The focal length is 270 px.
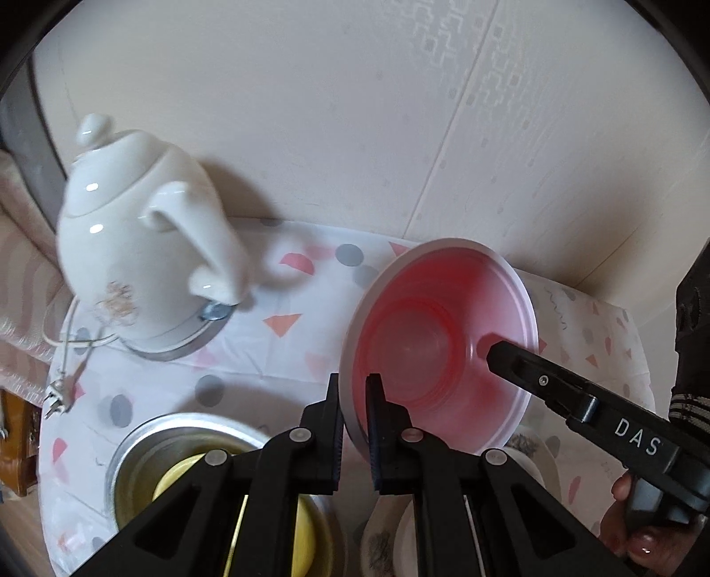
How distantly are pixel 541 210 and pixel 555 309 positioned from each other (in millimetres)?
147

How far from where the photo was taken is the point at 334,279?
0.895ft

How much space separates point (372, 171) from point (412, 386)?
0.663 ft

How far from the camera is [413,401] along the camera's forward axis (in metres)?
0.16

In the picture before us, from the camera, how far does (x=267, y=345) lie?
0.23 m

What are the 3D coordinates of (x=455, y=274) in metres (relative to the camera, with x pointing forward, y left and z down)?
(0.139, -0.055, -0.018)

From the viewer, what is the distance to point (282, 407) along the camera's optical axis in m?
0.21

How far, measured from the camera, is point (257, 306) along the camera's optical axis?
0.806 ft

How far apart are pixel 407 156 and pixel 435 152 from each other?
28 mm

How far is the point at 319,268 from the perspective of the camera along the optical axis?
0.28 metres

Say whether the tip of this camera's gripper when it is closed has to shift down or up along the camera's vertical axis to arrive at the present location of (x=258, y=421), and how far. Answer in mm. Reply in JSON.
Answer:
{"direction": "down", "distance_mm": 55}

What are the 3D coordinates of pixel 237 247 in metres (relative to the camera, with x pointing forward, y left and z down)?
(0.130, 0.060, -0.032)

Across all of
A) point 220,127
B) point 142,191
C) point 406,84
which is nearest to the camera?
point 142,191

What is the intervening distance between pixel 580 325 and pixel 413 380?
352 millimetres

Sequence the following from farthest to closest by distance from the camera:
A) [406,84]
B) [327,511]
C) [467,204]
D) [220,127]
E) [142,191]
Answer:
[467,204] → [220,127] → [406,84] → [327,511] → [142,191]

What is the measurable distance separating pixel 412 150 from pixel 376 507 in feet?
0.97

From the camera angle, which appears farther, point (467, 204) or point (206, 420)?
point (467, 204)

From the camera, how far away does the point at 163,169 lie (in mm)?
122

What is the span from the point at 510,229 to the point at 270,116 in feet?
0.99

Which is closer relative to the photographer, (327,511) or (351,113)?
(327,511)

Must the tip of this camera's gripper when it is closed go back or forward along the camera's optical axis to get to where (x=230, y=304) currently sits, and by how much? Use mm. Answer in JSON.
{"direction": "forward", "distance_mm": 36}

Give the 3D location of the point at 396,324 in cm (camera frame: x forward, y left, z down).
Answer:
(15.7, -2.5, 0.9)

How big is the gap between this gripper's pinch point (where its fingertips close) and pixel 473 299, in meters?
0.08

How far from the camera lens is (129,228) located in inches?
4.39

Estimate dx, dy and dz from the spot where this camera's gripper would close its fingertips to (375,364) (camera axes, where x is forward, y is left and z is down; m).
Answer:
(0.022, -0.013, -0.003)

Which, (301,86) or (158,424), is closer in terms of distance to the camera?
(158,424)

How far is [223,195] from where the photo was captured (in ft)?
0.85
